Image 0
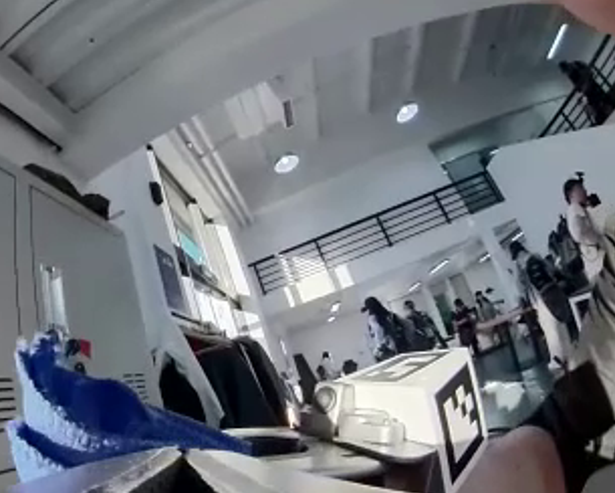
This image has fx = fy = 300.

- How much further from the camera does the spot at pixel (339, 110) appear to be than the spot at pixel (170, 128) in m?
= 4.59
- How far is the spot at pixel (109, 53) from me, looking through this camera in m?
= 1.11
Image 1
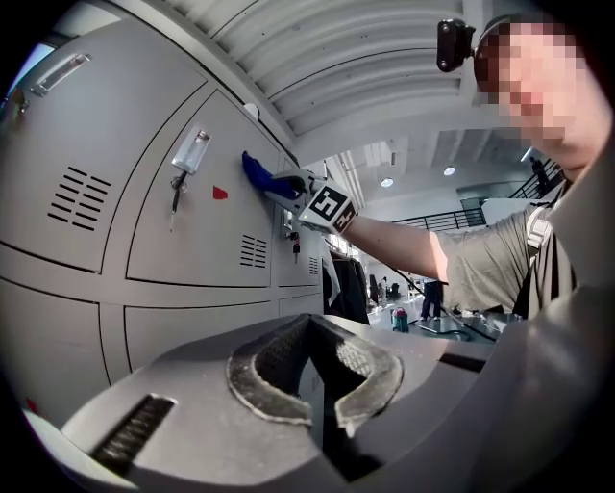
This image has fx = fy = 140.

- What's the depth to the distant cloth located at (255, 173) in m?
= 0.28
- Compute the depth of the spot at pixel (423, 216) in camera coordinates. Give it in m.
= 5.12
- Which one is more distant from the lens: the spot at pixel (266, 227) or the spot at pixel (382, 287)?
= spot at pixel (382, 287)
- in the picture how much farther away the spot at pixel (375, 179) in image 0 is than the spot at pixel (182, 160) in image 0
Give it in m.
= 2.80
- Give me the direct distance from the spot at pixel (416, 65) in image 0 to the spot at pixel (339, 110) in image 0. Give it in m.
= 1.65
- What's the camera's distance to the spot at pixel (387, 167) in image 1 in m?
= 4.50
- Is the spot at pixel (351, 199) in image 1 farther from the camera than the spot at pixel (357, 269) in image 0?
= No
